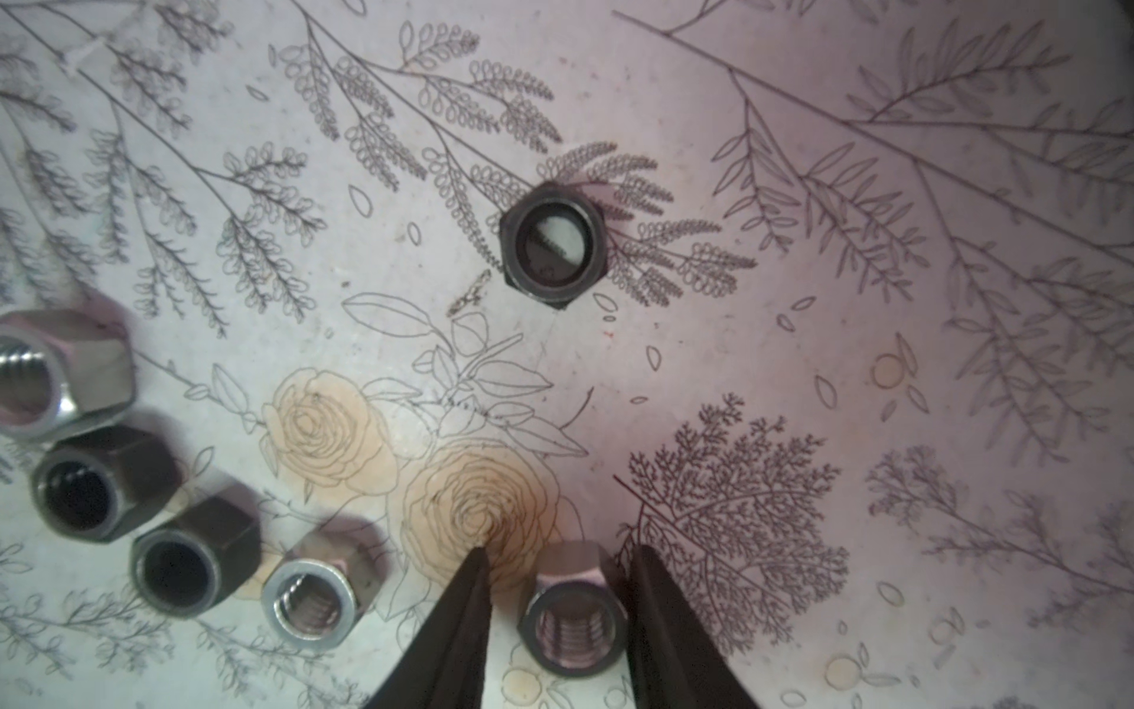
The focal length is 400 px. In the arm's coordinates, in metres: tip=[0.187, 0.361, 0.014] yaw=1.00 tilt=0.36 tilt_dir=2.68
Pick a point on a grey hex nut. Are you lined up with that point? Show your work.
Grey hex nut: pixel (104, 481)
Where the gripper would land: (556, 573)
Gap right in the image: about -0.097 m
Gap up in the image: about 0.025 m
Image right, in the arm's axes = (cos(yaw), sin(yaw)) = (cos(1.00), sin(1.00)) = (0.540, 0.841)
Image up, in the arm's axes = (-sin(yaw), cos(yaw)) = (-0.841, 0.540)
Move = gap right * image right + gap up * image up = -0.097 * (0.540, 0.841) + 0.025 * (-0.841, 0.540) = (-0.073, -0.068) m
New position = tip + move = (0.187, 0.361) + (-0.073, -0.068) = (0.114, 0.293) m
Distance to move = sqrt((-0.073)^2 + (-0.068)^2) = 0.100 m
Lined up (within 0.02 m)? 0.100 >= 0.02, so no
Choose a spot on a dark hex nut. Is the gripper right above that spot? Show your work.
Dark hex nut: pixel (195, 559)
Where the gripper would land: (556, 573)
Gap right in the image: about -0.085 m
Gap up in the image: about 0.004 m
Image right, in the arm's axes = (cos(yaw), sin(yaw)) = (cos(1.00), sin(1.00)) = (0.540, 0.841)
Image up, in the arm's axes = (-sin(yaw), cos(yaw)) = (-0.841, 0.540)
Move = gap right * image right + gap up * image up = -0.085 * (0.540, 0.841) + 0.004 * (-0.841, 0.540) = (-0.049, -0.069) m
New position = tip + move = (0.187, 0.361) + (-0.049, -0.069) = (0.138, 0.292) m
Distance to move = sqrt((-0.049)^2 + (-0.069)^2) = 0.085 m
Lined up (within 0.02 m)? 0.085 >= 0.02, so no
